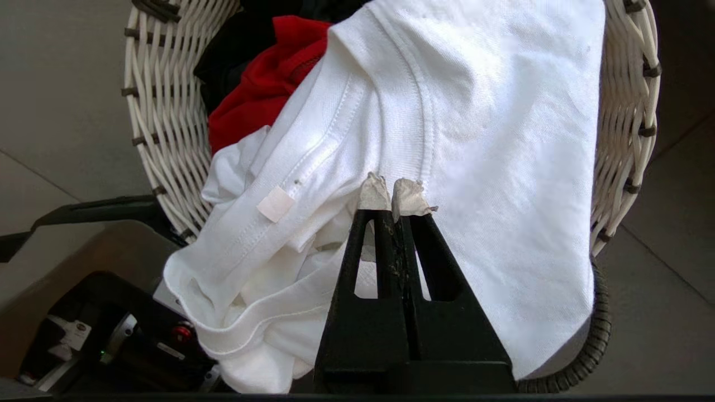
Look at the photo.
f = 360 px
(1) How far off is point [122, 223] from the white short-sleeved cotton T-shirt located at [447, 111]?
Solution: 15.8 inches.
(2) How far is point [227, 118] away from point [267, 187]?
Solution: 5.0 inches.
(3) If you measured from the camera, would point [677, 281] or point [257, 205] be closer?
Solution: Point [257, 205].
